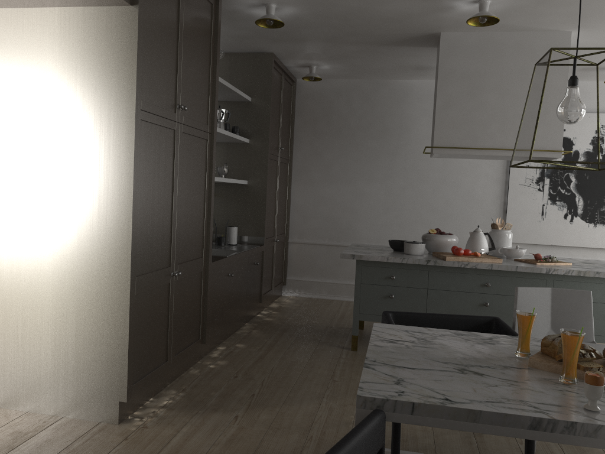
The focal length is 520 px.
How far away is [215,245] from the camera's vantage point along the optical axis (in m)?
4.50

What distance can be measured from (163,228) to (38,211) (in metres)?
0.60

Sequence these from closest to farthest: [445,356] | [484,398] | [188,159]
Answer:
1. [484,398]
2. [445,356]
3. [188,159]

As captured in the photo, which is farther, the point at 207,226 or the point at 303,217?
the point at 303,217

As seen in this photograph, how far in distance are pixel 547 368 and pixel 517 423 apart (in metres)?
0.45

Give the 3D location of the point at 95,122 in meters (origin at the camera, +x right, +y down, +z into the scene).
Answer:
(-0.96, -0.48, 2.42)

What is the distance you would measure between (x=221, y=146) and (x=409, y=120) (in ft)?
6.64

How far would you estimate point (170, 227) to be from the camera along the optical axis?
288 centimetres

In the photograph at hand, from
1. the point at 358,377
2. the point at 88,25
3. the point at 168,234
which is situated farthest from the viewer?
the point at 358,377

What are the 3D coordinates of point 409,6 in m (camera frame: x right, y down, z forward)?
(0.69, -1.43, 3.39)

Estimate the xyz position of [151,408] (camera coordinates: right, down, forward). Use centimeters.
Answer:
(-77, 93, 268)

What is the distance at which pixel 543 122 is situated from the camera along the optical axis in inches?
149

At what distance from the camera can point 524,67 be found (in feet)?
12.4

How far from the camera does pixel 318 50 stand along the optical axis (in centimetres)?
453

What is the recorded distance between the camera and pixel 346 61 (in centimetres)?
484

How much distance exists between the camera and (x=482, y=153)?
12.7ft

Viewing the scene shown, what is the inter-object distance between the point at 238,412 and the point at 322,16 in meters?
2.66

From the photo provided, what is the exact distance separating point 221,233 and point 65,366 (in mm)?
2438

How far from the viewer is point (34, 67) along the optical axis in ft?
8.07

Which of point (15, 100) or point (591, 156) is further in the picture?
point (591, 156)

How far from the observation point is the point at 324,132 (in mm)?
5666

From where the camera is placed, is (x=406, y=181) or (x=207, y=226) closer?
(x=207, y=226)

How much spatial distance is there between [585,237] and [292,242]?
9.77ft
